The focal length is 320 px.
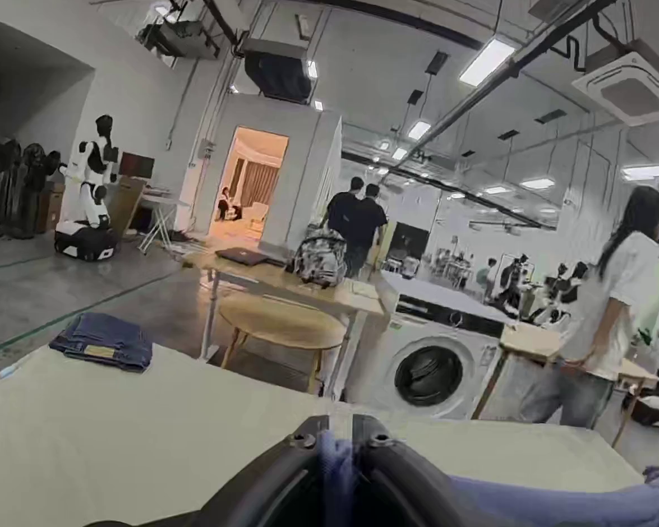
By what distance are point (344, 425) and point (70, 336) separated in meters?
0.791

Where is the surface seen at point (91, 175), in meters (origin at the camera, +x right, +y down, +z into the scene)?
(-2.529, -0.962, 2.724)

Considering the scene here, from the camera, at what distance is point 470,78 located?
3.528m

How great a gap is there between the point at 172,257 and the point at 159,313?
6.557 feet

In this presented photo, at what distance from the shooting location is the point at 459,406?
4.800 feet

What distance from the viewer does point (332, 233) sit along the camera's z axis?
5.360ft

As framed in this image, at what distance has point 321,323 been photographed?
1894 mm

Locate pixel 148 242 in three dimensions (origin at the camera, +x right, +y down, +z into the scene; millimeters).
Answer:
(-2421, -302, 3856)

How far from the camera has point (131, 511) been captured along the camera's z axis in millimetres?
339

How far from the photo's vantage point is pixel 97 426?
0.474 m

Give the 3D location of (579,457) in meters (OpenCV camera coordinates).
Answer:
(0.875, 0.671, 0.748)

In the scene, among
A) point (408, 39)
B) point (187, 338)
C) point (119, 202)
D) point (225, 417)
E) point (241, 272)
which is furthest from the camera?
point (408, 39)

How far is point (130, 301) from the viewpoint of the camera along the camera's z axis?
232.5 centimetres

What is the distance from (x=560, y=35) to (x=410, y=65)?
5261 millimetres

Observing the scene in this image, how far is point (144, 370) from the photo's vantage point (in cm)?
71.6

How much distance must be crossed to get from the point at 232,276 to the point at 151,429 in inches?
35.83

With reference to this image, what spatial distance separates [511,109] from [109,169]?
8.731 m

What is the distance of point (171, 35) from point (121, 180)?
2.543 metres

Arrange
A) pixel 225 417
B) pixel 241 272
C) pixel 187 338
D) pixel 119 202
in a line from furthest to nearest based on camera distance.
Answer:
pixel 119 202 > pixel 187 338 > pixel 241 272 > pixel 225 417

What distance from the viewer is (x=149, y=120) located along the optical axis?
475.5 centimetres

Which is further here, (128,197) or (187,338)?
(128,197)

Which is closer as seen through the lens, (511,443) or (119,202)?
(511,443)

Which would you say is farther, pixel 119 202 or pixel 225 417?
pixel 119 202
